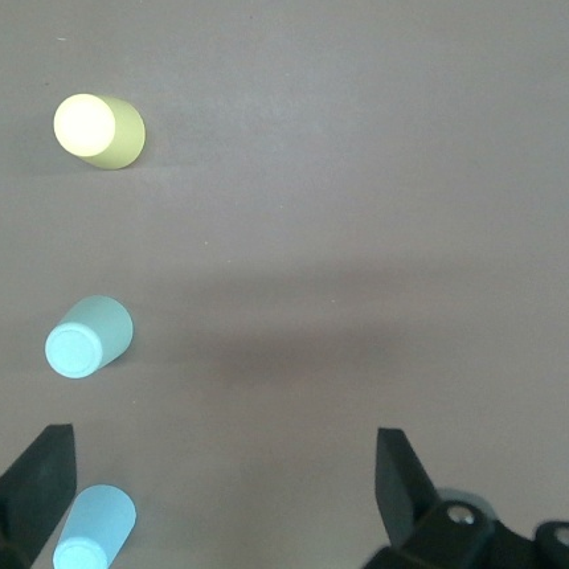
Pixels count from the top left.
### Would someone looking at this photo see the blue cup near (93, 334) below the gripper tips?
nope

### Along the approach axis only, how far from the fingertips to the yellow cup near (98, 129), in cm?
32.1

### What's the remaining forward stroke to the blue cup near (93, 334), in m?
0.328

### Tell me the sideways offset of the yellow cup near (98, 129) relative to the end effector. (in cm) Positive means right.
-13.8

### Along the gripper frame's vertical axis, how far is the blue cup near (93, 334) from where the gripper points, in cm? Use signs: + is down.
5.7

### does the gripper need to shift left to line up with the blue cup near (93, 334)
yep

